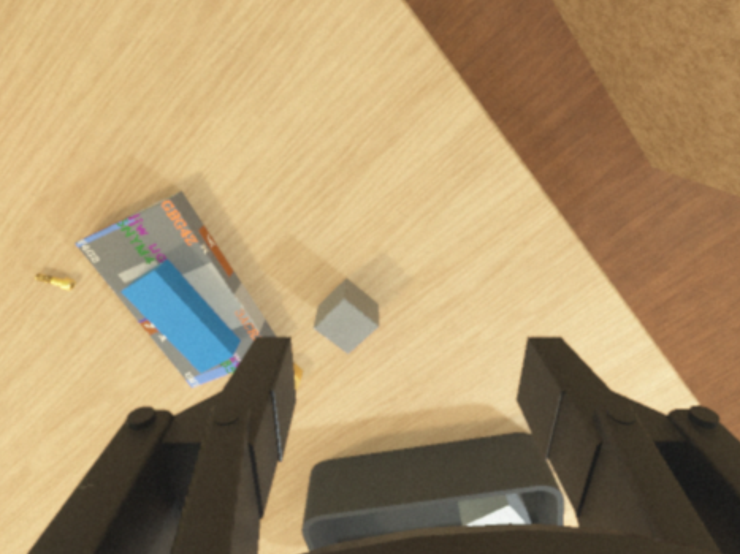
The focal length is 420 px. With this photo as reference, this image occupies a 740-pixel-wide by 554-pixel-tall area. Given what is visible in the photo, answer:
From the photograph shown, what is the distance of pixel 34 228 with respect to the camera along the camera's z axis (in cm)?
31.4

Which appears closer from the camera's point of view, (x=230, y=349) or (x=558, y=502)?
(x=230, y=349)

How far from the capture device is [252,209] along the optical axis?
30.7 cm

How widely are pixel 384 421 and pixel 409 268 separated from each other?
0.523 feet

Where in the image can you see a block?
(347, 317)

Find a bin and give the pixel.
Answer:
(423,486)

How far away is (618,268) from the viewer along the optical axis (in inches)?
46.55

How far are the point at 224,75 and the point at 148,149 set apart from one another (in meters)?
0.074

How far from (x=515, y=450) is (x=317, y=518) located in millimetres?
187

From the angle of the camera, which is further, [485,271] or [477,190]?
[485,271]

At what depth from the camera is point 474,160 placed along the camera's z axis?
0.291 meters

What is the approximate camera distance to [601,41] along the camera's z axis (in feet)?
2.793

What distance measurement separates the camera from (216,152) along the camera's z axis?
0.290 metres

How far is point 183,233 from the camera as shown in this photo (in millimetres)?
293

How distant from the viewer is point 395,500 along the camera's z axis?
1.190 feet

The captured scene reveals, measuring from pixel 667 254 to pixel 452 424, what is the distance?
3.579ft

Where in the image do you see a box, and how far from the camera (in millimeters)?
[192, 258], 301 millimeters

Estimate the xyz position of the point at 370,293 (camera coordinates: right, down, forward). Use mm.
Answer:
(0, 13, 337)

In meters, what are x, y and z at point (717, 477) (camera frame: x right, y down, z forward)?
(0.055, 0.032, 0.066)

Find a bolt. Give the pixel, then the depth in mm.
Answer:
[57,280], 325 mm
